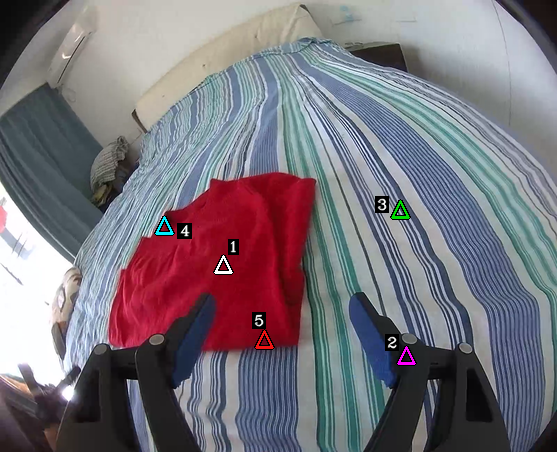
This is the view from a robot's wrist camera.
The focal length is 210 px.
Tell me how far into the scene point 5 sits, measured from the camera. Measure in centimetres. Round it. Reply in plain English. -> From the viewpoint of this photo, point 5 is 16 centimetres away.
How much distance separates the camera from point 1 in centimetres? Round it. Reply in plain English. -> Along the camera's viewing axis, point 1 is 23 centimetres out.
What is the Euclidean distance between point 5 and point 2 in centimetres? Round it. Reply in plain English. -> Taking depth into account, point 5 and point 2 are 13 centimetres apart.
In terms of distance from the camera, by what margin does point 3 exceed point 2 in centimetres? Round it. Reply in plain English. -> Point 3 is more remote from the camera than point 2 by 12 centimetres.
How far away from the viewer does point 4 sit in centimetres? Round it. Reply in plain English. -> The distance from the camera to point 4 is 37 centimetres.
